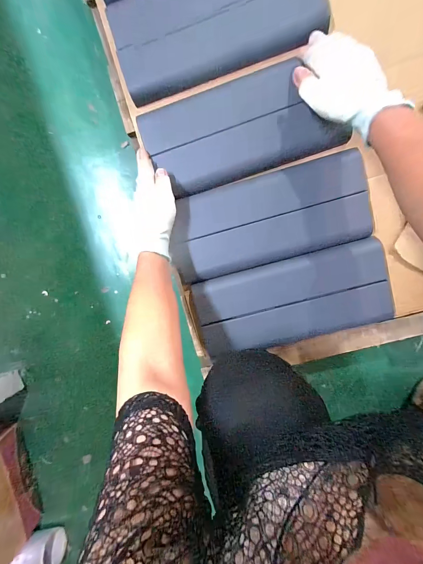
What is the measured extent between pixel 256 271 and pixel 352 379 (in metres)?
0.38

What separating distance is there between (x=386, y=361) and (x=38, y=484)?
0.94 meters

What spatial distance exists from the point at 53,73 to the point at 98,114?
0.412ft

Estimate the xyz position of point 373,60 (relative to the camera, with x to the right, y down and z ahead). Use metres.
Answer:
(0.206, -0.281, 0.321)

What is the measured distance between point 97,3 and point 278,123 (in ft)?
1.16

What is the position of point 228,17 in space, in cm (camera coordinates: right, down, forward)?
(2.5, -39.4, 37.7)

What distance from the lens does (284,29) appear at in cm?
37.8

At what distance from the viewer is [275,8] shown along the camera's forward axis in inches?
14.31

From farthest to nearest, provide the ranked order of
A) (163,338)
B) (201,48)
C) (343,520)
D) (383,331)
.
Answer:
(383,331) → (201,48) → (163,338) → (343,520)

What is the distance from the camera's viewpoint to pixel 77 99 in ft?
1.81

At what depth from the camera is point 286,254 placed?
43.6 cm

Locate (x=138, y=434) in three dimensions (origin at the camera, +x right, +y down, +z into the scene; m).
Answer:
(-0.063, 0.133, 0.220)

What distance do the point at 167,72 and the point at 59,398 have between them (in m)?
0.81

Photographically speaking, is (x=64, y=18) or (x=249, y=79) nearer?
(x=249, y=79)

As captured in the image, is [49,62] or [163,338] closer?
[163,338]

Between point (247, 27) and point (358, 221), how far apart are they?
0.34 m

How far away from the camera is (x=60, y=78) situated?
54.7 cm

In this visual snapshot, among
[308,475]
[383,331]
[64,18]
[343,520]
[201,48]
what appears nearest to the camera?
[343,520]

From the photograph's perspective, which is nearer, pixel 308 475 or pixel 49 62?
pixel 308 475

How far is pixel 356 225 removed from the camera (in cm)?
41.2

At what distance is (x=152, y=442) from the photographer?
214 mm

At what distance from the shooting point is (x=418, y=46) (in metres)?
0.43

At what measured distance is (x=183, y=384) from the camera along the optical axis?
1.033 feet
